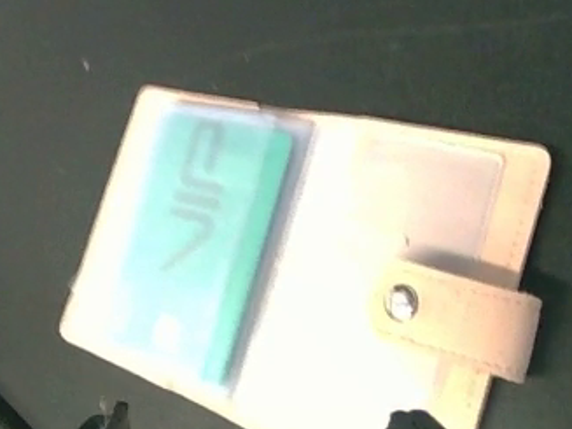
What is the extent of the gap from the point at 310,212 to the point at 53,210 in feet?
0.42

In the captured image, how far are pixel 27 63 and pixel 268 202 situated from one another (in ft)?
0.56

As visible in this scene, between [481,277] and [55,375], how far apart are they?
17.2 centimetres

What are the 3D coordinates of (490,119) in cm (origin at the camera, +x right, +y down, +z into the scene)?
(5.9, -2.8, 20.4)

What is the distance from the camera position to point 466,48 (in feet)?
0.70

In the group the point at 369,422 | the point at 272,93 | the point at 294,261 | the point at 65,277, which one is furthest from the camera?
the point at 65,277

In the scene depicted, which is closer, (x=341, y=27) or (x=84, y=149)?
(x=341, y=27)

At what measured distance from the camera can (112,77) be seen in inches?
11.44

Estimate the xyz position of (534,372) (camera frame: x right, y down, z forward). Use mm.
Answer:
(64, 41, 182)

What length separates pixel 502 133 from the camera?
0.20 m

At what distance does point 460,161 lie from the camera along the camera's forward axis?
20.1 cm

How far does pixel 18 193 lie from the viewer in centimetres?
30.6

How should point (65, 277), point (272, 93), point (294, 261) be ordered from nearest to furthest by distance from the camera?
point (294, 261), point (272, 93), point (65, 277)

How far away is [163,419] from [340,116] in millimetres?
121

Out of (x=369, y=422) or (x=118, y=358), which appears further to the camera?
(x=118, y=358)

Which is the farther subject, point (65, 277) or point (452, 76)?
point (65, 277)

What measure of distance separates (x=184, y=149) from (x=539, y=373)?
0.14 meters

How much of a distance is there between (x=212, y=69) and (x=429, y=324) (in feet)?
0.44

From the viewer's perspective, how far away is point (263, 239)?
8.87 inches

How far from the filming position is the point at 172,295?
9.37 inches

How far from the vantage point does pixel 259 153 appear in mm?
232

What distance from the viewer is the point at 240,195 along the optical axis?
0.23m

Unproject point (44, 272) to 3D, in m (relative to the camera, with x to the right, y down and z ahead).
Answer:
(-0.103, 0.024, 0.285)
